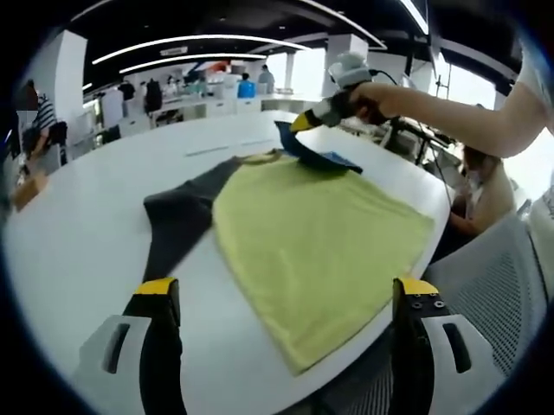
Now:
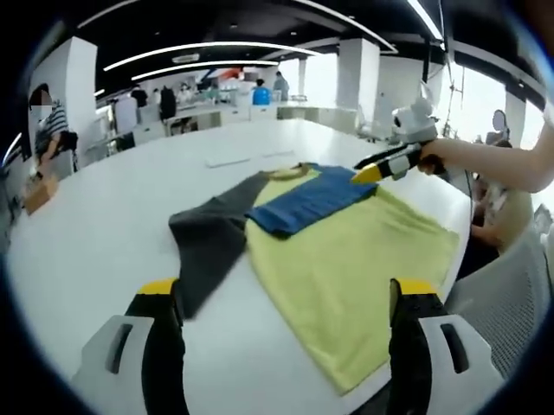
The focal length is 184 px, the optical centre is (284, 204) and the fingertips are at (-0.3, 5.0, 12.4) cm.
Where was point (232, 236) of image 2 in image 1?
[200, 214]
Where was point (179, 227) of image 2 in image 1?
[152, 206]
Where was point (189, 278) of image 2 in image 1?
[157, 252]
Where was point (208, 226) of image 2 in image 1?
[178, 205]
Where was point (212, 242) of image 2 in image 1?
[181, 219]
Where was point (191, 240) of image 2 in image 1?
[162, 218]
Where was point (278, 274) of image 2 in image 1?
[240, 249]
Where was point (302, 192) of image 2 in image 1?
[272, 175]
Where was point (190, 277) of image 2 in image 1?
[158, 252]
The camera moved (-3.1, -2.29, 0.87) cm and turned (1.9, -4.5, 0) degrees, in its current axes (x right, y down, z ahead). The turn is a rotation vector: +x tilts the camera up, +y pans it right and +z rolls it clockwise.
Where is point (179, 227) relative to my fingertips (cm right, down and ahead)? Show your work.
Match in image 1: (152, 206)
Lens distortion: too large to triangulate
Depth ≈ 23.2 cm
Right of the camera ≈ -15.1 cm
Down from the camera ≈ 3.4 cm
From the fingertips = (right, down, depth) - fingertips = (-15.1, 3.4, 23.2) - (-0.3, 5.0, 12.4) = (-14.8, -1.6, 10.8) cm
If I closed now, would that point be between the fingertips? no
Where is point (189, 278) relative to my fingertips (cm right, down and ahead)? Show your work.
Match in image 1: (157, 252)
Lens distortion: too large to triangulate
Depth ≈ 19.5 cm
Right of the camera ≈ -12.0 cm
Down from the camera ≈ 9.4 cm
From the fingertips = (right, down, depth) - fingertips = (-12.0, 9.4, 19.5) - (-0.3, 5.0, 12.4) = (-11.7, 4.4, 7.1) cm
If I closed now, would that point be between the fingertips? no
